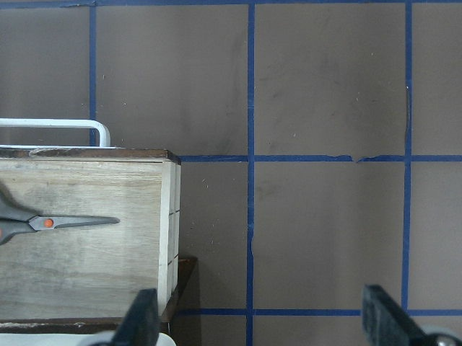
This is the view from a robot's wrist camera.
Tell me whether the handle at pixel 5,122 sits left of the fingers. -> Yep
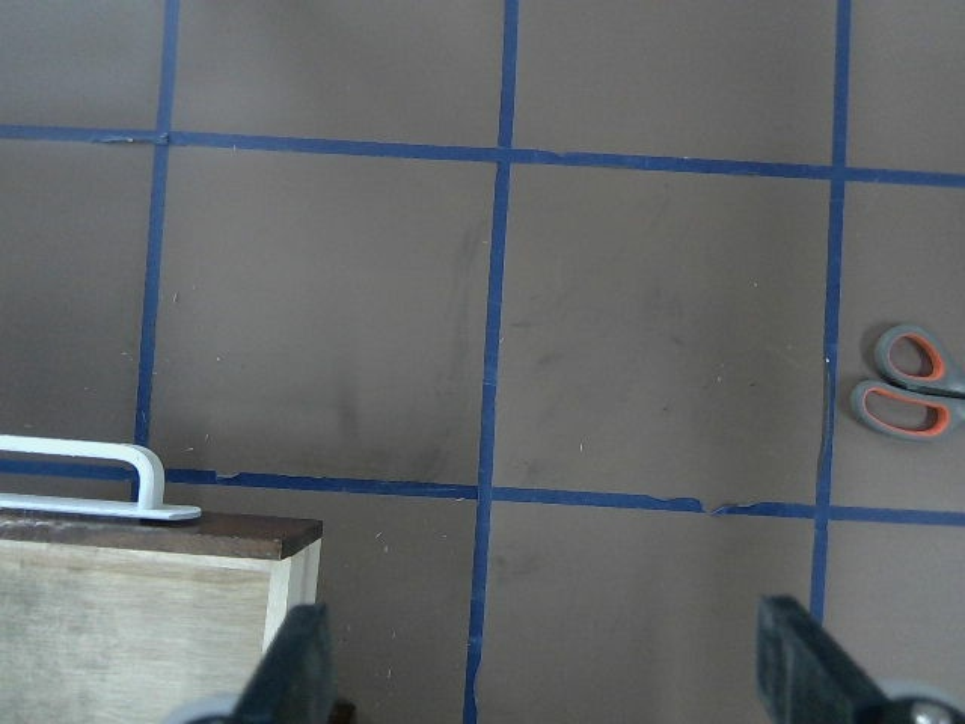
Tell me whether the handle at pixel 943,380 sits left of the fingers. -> Nope
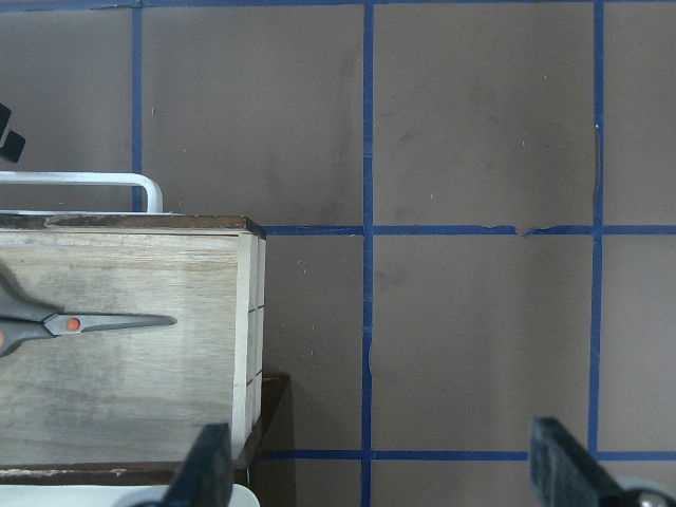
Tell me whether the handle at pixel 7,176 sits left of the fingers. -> Yep
